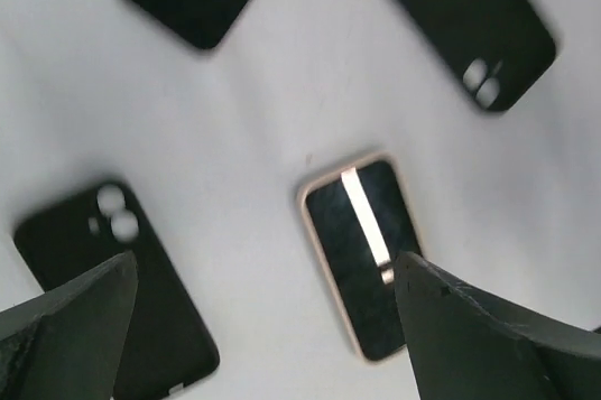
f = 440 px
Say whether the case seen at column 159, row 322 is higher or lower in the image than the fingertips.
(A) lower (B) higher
(A) lower
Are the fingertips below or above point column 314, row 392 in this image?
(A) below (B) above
(B) above
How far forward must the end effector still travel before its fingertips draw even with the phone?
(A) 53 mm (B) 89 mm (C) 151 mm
(B) 89 mm
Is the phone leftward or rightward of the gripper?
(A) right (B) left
(A) right
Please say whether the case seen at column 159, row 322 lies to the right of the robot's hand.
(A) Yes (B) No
(B) No
